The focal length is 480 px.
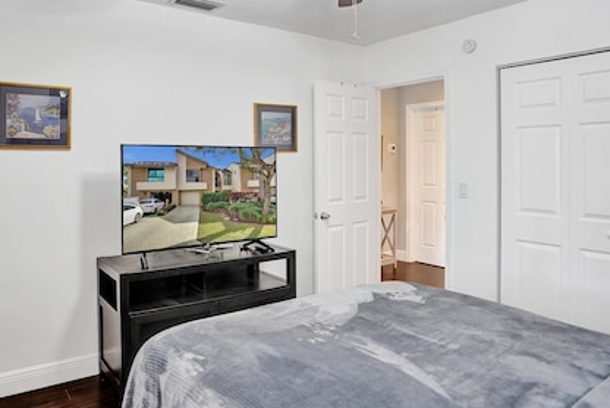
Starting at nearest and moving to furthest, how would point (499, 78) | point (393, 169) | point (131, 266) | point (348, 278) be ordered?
1. point (131, 266)
2. point (499, 78)
3. point (348, 278)
4. point (393, 169)

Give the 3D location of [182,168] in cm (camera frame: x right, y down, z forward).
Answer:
(-77, -23, 293)

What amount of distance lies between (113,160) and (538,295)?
9.82 ft

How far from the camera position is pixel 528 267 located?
11.4 ft

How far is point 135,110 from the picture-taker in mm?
3126

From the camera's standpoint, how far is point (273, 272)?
3967 millimetres

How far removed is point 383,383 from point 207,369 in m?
0.53

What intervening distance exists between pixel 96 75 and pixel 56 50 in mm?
275

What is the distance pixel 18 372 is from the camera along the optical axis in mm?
2805

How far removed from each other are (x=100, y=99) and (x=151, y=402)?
6.93 feet

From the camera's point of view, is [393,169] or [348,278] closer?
[348,278]

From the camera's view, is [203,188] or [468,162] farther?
[468,162]

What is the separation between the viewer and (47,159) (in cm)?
281

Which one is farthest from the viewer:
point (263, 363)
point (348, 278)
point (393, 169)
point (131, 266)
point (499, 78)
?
point (393, 169)

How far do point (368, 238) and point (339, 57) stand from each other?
5.41ft

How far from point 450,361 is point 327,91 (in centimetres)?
280

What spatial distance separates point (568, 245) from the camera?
3.29 m

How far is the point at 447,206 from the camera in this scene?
386 cm

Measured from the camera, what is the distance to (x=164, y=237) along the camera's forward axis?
289cm

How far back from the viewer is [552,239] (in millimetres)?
3349

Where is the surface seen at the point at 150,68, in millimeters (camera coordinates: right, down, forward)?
(-1082, -945, 3171)

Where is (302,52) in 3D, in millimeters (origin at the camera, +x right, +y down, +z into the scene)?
(-26, -1309, 4012)

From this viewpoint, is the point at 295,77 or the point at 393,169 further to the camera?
the point at 393,169
